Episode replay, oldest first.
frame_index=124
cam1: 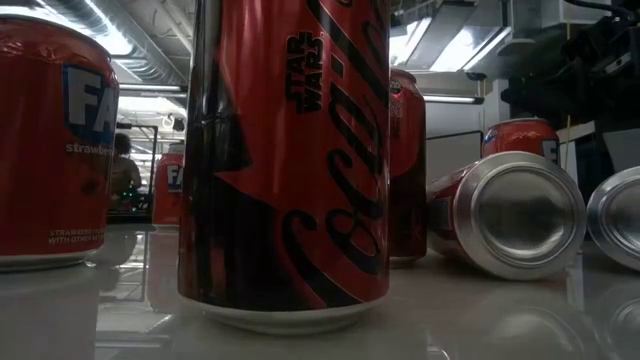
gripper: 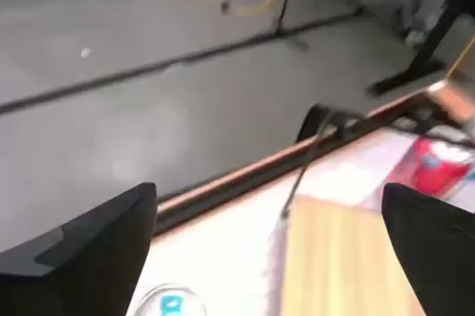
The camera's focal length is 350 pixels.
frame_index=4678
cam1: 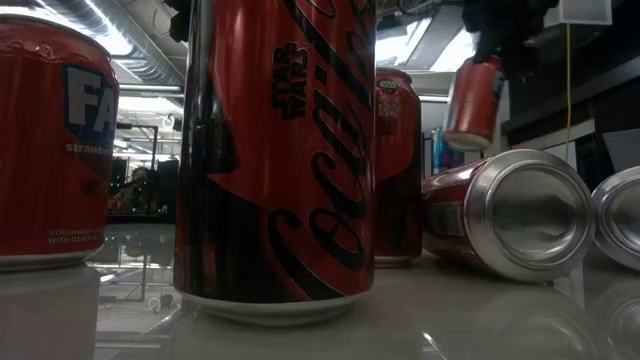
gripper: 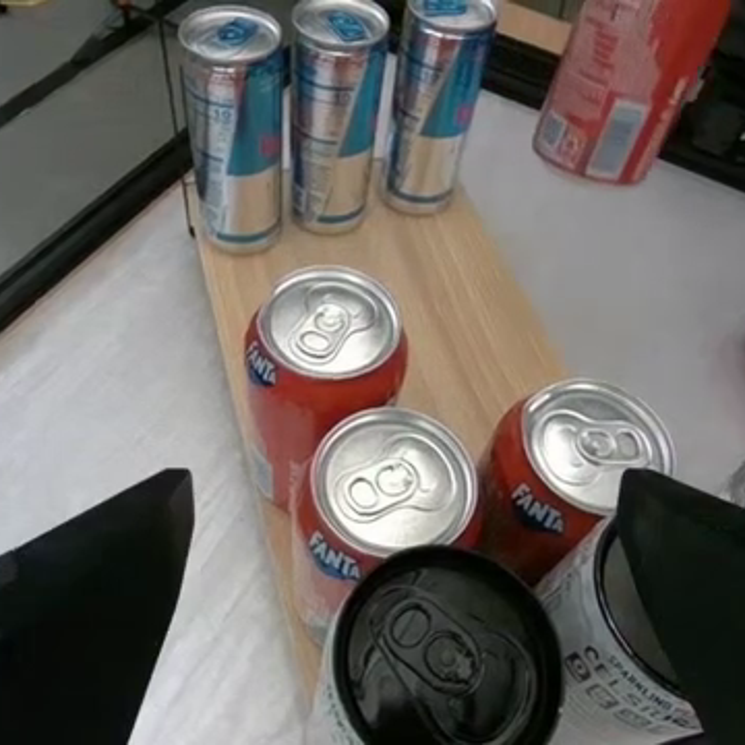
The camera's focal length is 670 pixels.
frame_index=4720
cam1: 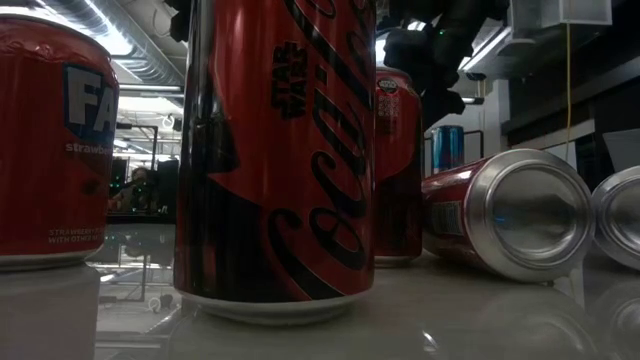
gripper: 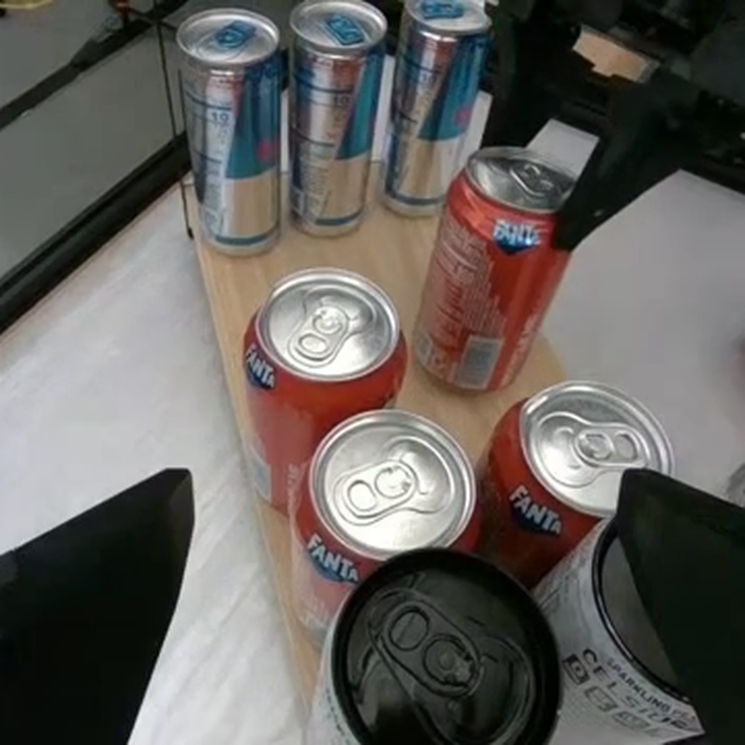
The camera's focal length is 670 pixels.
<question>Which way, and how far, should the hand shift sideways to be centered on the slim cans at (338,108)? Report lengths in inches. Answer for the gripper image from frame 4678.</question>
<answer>0.5 inches to the left.</answer>
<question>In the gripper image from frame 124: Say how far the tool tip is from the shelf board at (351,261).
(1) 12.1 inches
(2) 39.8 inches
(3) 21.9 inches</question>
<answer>1</answer>
